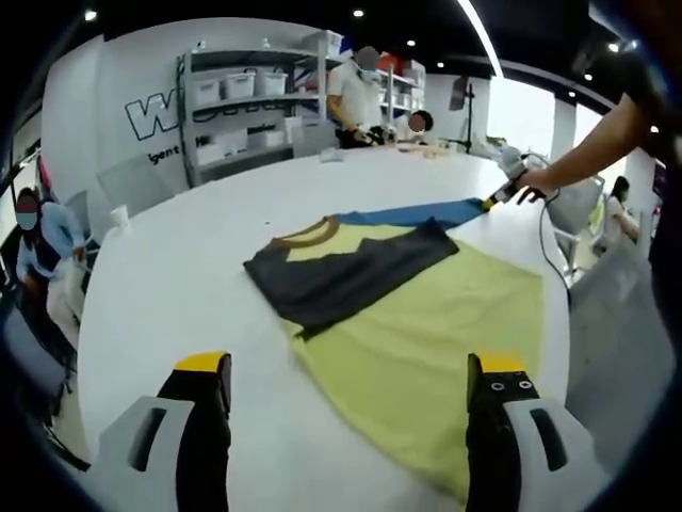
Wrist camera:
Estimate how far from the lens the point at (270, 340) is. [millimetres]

226

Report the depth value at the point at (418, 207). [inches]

20.9

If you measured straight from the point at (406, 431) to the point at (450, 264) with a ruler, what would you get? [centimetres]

26.5

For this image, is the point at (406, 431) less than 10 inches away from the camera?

Yes.

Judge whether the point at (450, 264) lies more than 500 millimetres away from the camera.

No.

